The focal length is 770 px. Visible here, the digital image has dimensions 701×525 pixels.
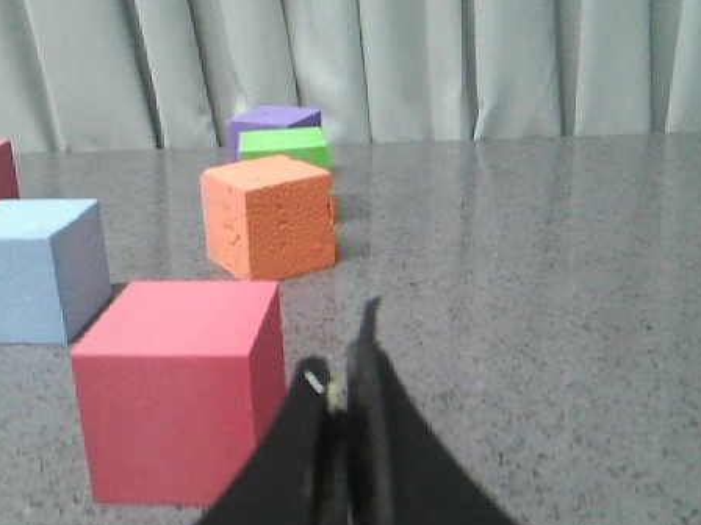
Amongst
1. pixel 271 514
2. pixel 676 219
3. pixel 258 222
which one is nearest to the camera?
pixel 271 514

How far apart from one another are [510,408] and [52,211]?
260 mm

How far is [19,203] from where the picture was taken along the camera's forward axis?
1.412 feet

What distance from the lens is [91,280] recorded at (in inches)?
16.79

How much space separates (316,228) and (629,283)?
0.181 meters

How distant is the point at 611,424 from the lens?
317 millimetres

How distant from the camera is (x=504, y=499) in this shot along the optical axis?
0.278 m

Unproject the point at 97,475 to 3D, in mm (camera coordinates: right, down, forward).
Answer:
(-90, 75, 279)

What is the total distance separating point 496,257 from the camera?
48.5cm

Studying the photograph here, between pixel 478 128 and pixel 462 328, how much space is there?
0.421 meters

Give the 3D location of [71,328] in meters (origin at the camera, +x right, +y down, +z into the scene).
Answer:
(-0.146, 0.034, 0.404)

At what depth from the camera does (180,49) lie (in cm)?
74.7

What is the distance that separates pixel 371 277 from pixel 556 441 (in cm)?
17.8

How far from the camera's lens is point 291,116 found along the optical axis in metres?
0.630

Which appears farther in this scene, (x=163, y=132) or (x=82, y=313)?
(x=163, y=132)

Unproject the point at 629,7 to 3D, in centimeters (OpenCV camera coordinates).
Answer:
(26.2, -24.0, 71.8)

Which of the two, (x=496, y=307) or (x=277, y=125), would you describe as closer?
(x=496, y=307)

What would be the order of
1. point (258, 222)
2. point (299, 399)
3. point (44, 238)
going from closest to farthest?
1. point (299, 399)
2. point (44, 238)
3. point (258, 222)

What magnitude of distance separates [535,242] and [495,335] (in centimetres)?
13.5

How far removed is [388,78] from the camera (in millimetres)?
754

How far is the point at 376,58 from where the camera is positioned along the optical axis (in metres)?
0.745

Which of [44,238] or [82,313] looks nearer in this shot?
[44,238]

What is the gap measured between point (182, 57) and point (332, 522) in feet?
2.358
